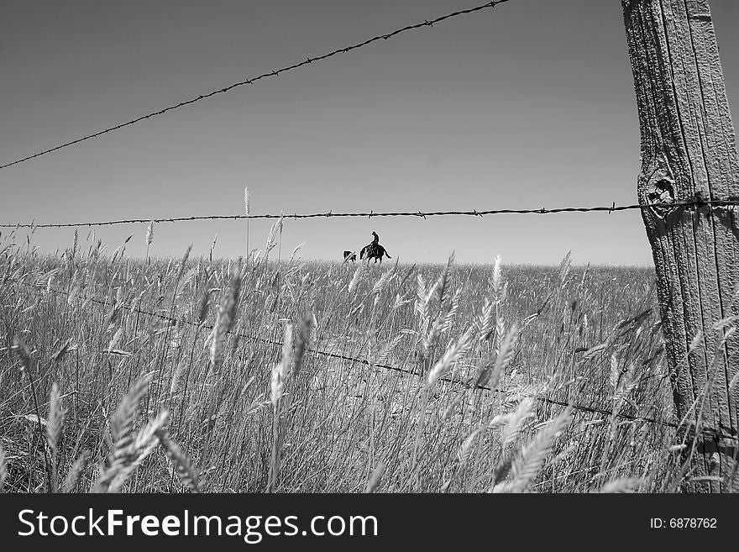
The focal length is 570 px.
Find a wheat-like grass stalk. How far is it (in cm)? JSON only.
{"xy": [275, 399], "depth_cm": 54.3}
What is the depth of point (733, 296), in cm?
78.7
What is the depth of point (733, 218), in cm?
79.2
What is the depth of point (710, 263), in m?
0.802
